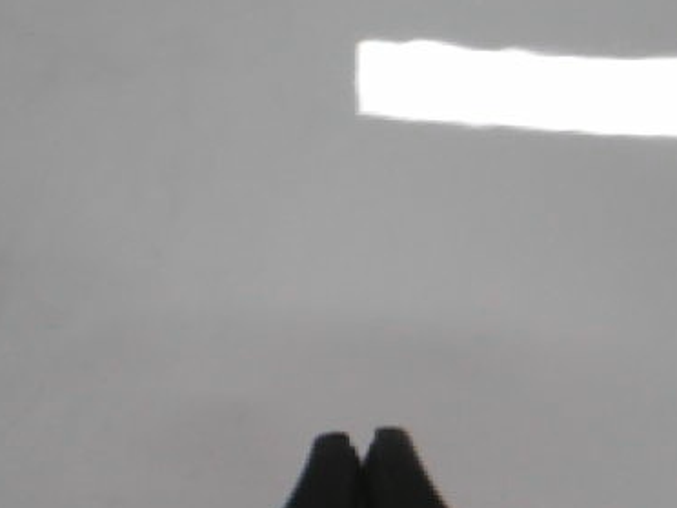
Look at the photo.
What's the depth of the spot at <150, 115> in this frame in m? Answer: 0.21
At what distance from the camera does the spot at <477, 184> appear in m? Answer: 0.19
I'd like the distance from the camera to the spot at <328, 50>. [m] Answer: 0.21
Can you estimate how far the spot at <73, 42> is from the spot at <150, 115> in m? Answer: 0.03
